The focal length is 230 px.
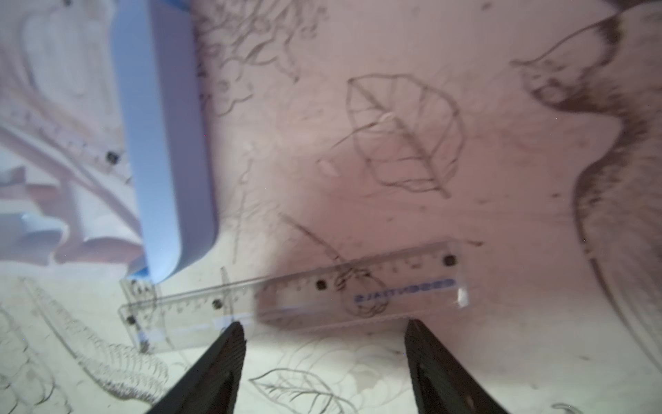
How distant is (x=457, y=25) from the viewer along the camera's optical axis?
0.072 meters

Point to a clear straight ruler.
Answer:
(293, 297)

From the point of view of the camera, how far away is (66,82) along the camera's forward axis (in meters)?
0.081

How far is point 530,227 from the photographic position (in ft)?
0.269

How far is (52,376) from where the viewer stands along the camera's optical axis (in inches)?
5.40

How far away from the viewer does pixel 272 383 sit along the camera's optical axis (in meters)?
0.115

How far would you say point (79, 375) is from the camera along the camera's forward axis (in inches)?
5.27

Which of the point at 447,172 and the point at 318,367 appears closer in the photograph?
the point at 447,172

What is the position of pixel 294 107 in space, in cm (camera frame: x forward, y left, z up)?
(8.4, 1.1, 3.2)

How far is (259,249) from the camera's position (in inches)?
3.89

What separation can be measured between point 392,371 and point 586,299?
7.7 centimetres

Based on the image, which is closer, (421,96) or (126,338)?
(421,96)

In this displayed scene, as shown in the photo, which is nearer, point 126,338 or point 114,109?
point 114,109

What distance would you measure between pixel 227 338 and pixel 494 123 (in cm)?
11.4

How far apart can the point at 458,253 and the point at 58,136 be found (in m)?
0.151

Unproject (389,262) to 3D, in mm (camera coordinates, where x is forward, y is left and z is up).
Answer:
(92, -26, -22)

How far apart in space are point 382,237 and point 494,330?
0.057 metres

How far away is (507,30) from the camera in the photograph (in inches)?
2.76
